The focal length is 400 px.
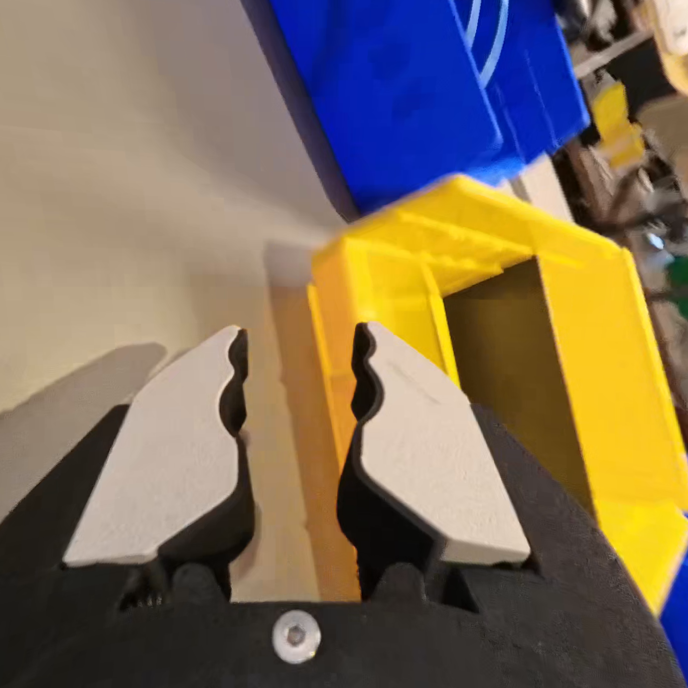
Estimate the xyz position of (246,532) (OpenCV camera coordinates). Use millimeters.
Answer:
(-19, 37, 76)

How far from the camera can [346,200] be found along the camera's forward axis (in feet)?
0.928

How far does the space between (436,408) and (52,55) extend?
0.681 feet

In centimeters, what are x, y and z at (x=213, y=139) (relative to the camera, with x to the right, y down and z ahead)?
(-7.1, -10.8, 21.2)

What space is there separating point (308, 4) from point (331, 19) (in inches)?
0.79

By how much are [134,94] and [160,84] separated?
18 millimetres

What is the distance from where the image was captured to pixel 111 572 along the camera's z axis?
0.056 m

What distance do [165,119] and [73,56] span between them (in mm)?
42

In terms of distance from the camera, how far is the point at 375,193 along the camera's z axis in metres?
0.271

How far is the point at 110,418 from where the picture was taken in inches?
3.31

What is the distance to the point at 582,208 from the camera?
1.692 m

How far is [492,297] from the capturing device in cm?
30.2

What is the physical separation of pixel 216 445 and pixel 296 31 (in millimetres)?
280

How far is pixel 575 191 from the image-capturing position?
1.658 m

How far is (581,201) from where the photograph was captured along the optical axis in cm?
168.7

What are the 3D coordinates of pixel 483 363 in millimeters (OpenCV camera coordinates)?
(100, 15, 308)

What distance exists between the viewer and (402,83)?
0.229m
